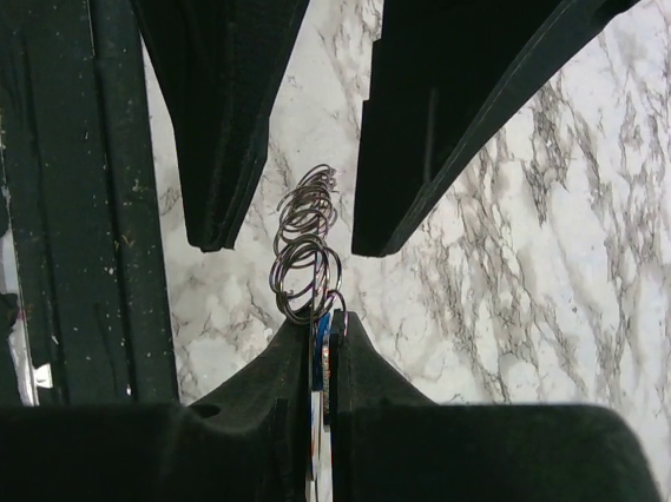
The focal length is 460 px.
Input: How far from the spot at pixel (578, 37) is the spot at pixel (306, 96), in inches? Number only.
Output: 12.5
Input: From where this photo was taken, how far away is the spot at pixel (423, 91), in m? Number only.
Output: 0.113
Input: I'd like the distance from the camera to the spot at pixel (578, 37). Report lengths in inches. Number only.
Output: 3.7
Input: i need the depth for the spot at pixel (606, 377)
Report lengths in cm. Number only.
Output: 52.1
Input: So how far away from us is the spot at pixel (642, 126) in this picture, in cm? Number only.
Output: 55.4
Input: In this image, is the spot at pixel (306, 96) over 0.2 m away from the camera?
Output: yes
